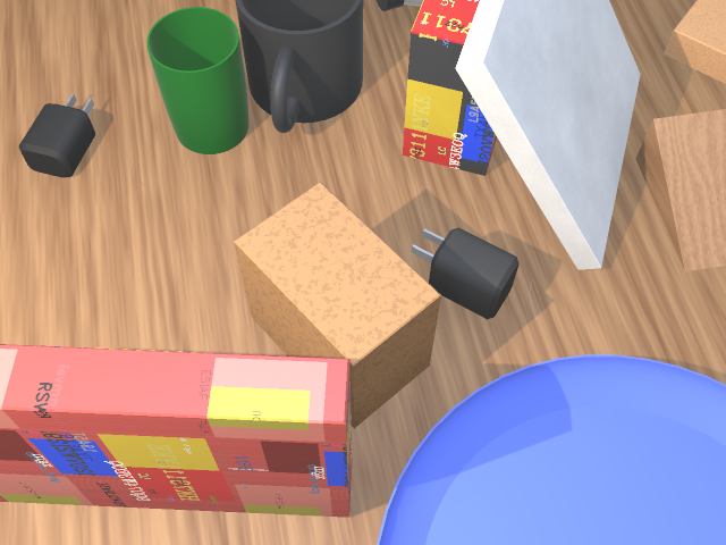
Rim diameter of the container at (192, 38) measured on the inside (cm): 5.1 cm
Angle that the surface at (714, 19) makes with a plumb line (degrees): 90 deg
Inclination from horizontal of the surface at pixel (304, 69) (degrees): 90 deg
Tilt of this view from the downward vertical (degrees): 31 deg
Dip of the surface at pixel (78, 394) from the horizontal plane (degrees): 0 deg
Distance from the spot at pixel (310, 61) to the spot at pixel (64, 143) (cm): 15.9 cm
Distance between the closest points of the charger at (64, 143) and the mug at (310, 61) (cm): 10.2 cm
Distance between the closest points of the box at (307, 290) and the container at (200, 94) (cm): 10.5 cm
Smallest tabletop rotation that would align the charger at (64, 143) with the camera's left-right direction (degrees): 74 deg
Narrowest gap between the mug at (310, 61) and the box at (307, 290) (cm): 7.8 cm
